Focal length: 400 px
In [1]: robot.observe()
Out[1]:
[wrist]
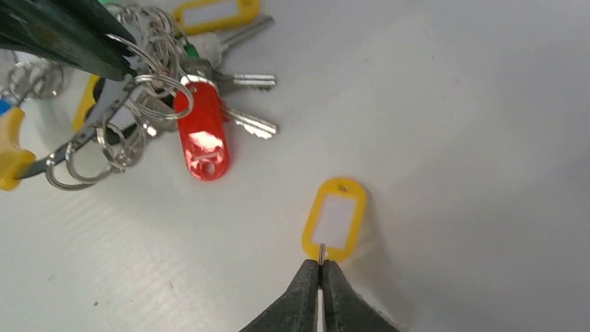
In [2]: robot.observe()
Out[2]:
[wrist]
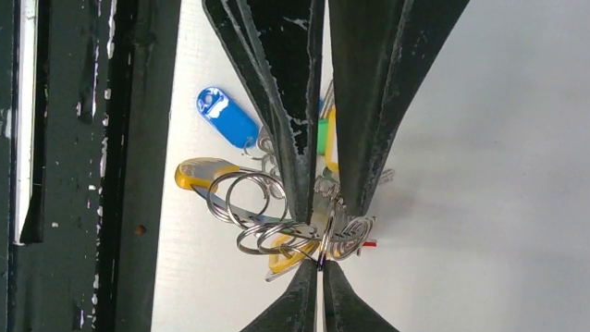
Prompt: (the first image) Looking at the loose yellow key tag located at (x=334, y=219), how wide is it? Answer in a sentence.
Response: To grasp the loose yellow key tag located at (x=334, y=219), the gripper must open about 24 mm.

